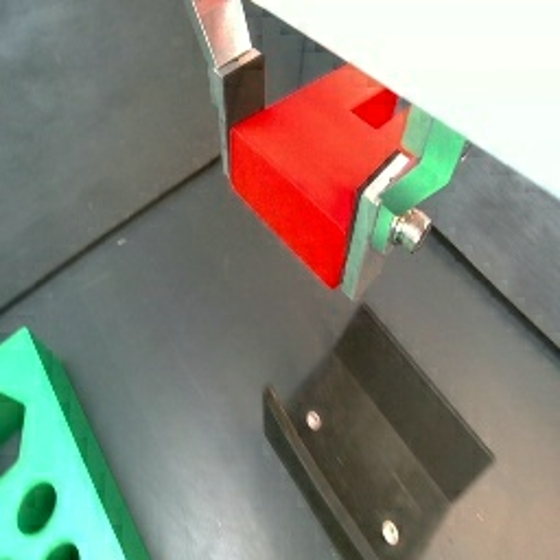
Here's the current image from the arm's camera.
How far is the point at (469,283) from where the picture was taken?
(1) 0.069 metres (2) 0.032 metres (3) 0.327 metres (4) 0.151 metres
(3)
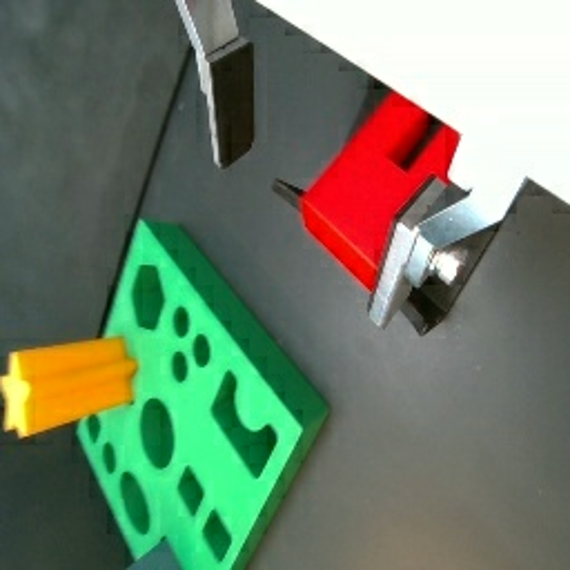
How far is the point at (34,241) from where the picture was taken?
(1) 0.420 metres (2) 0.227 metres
(1)
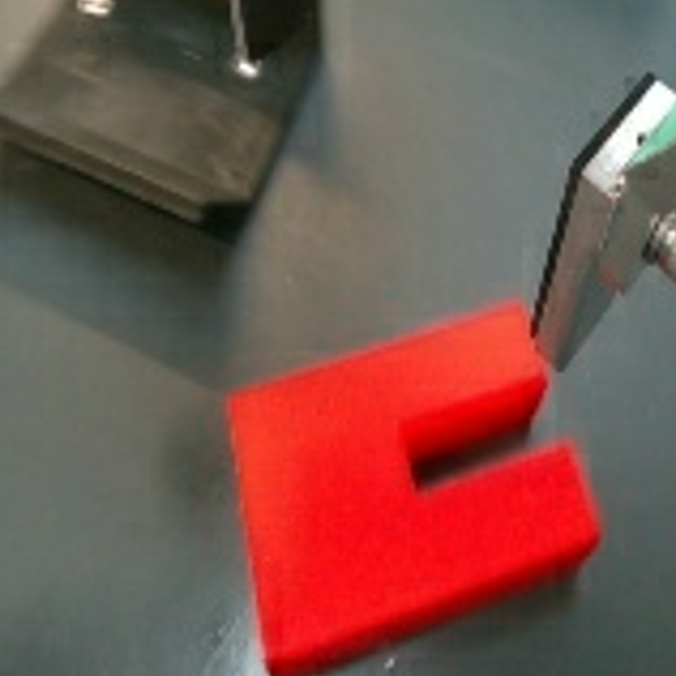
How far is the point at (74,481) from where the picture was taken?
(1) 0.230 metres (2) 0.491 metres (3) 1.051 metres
(1)
